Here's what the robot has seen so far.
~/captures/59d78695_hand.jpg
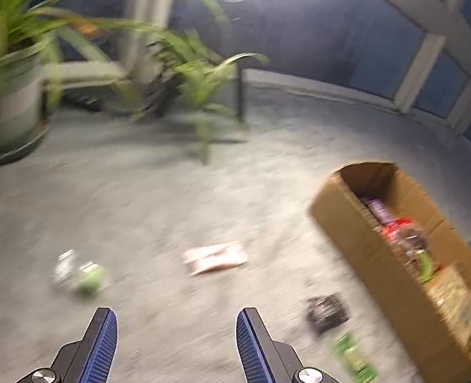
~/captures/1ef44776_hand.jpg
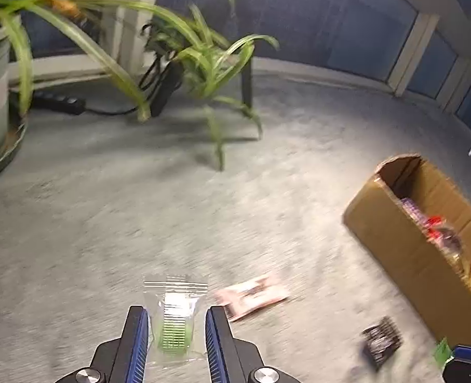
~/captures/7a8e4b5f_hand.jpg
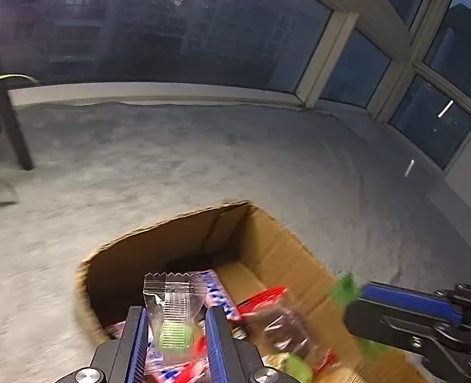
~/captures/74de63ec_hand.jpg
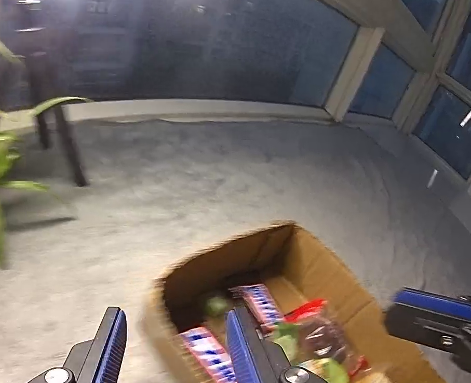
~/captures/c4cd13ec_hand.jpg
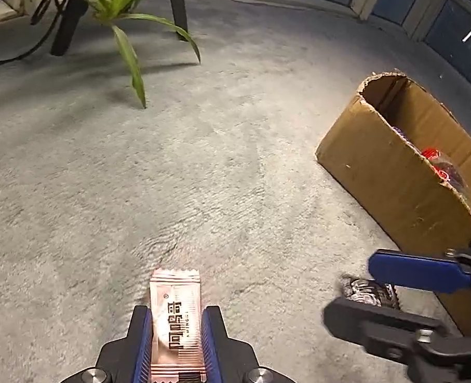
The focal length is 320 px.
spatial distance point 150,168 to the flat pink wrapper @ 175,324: 9 centimeters
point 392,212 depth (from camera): 20 centimeters
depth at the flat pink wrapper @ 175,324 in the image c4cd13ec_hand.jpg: 12 centimeters
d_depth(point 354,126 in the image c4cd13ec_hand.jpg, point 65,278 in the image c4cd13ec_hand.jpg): 7 centimeters
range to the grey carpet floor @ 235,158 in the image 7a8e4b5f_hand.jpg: 47 centimeters
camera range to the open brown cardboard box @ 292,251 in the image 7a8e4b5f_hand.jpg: 26 centimeters
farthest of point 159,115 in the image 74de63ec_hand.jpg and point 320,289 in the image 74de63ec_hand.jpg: point 159,115 in the image 74de63ec_hand.jpg
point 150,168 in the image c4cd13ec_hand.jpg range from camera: 17 centimeters
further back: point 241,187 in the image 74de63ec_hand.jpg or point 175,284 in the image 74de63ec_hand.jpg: point 241,187 in the image 74de63ec_hand.jpg
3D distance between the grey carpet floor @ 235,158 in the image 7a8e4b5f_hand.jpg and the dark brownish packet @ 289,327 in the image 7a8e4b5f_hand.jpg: 29 centimeters
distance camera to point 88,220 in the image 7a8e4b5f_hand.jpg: 27 centimeters
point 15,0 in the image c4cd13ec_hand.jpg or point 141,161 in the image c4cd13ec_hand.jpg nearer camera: point 141,161 in the image c4cd13ec_hand.jpg
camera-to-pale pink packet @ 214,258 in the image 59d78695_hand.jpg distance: 26 centimeters
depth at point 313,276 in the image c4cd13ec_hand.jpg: 16 centimeters
